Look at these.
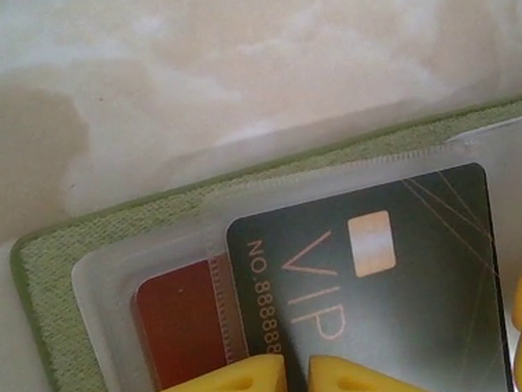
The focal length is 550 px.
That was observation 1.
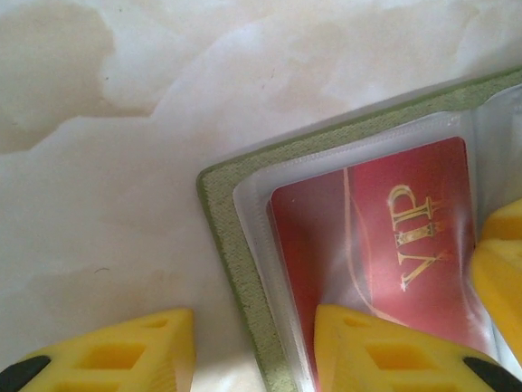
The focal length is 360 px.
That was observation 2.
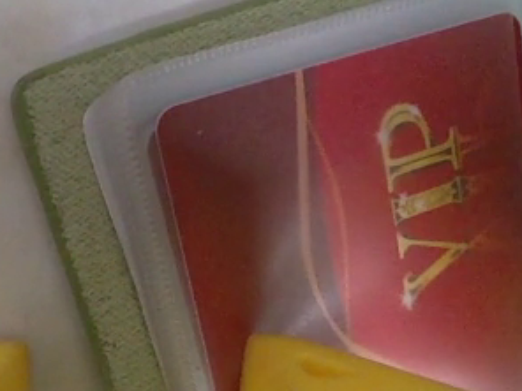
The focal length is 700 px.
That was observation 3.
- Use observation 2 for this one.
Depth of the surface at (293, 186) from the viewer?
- It's 9.2 centimeters away.
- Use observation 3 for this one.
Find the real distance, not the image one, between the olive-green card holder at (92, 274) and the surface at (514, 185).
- They're about 6.6 centimeters apart.
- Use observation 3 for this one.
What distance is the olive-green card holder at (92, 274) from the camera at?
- The olive-green card holder at (92, 274) sits about 9.2 centimeters away.
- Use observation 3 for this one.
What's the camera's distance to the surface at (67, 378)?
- About 9.5 centimeters.
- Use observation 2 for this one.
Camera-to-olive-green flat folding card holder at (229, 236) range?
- Maybe 9.1 centimeters.
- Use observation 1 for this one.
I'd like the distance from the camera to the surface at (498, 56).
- It's roughly 12.8 centimeters from the lens.
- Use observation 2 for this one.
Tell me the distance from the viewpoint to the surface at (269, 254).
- Close to 9.3 centimeters.
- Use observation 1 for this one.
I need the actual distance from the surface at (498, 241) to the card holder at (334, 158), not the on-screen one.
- Looks like 4.3 centimeters.
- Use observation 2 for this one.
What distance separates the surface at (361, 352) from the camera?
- Close to 6.7 centimeters.
